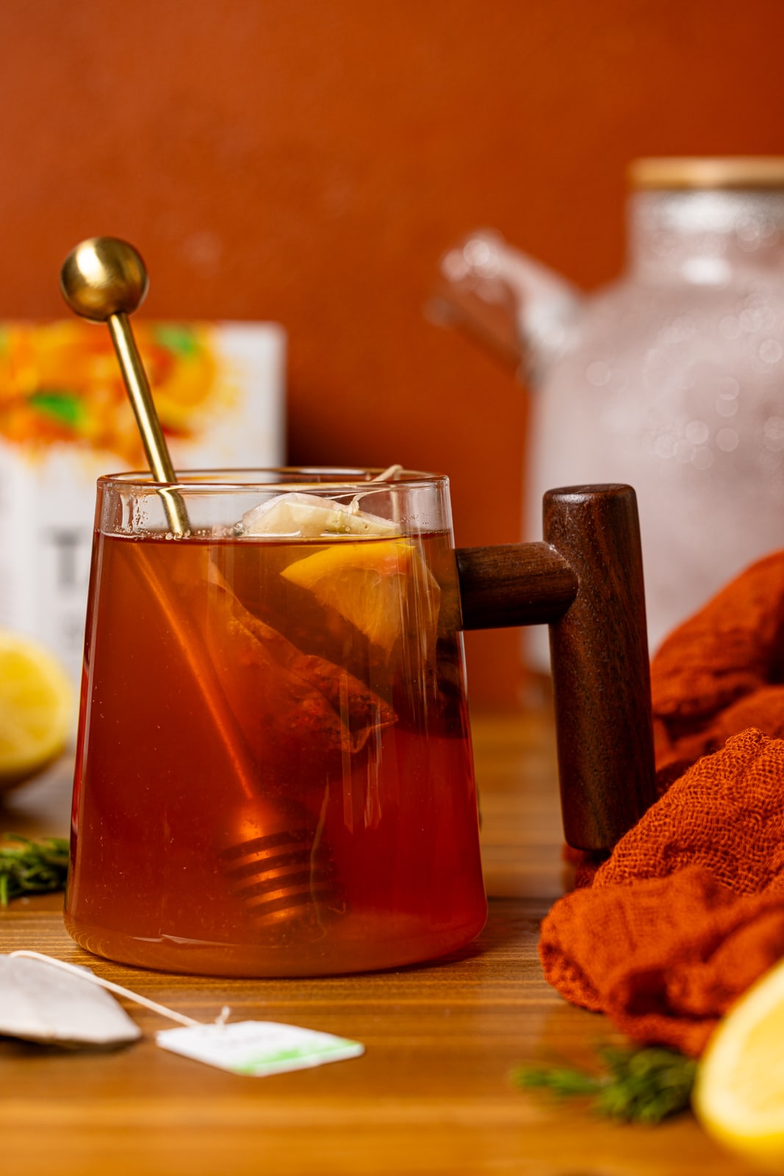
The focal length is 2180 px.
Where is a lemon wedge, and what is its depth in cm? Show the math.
Pixel: (372, 586)
Edge pixels: (290, 564), (437, 606)
Size in the image = √((437 − 290)² + (606 − 564)²) = 153 px
True size ≈ 3.3 cm
Depth = focal length × true size / size in the image = 2180 × 3.3 / 153 = 47.0 cm
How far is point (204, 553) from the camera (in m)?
0.467
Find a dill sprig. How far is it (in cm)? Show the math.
Pixel: (623, 1083)
Edge pixels: (515, 1081), (691, 1083)
Size in the image = √((691 − 515)² + (1083 − 1081)²) = 176 px
True size ≈ 3.3 cm
Depth = focal length × true size / size in the image = 2180 × 3.3 / 176 = 40.9 cm
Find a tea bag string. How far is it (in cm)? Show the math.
Pixel: (120, 989)
Edge pixels: (12, 952), (221, 1024)
Size in the image = √((221 − 12)² + (1024 − 952)²) = 221 px
True size ≈ 4.5 cm
Depth = focal length × true size / size in the image = 2180 × 4.5 / 221 = 44.4 cm
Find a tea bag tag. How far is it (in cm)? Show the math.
Pixel: (259, 1047)
Edge pixels: (158, 1042), (362, 1052)
Size in the image = √((362 − 158)² + (1052 − 1042)²) = 204 px
True size ≈ 4.0 cm
Depth = focal length × true size / size in the image = 2180 × 4.0 / 204 = 42.7 cm
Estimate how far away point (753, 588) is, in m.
0.576
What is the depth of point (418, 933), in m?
0.478
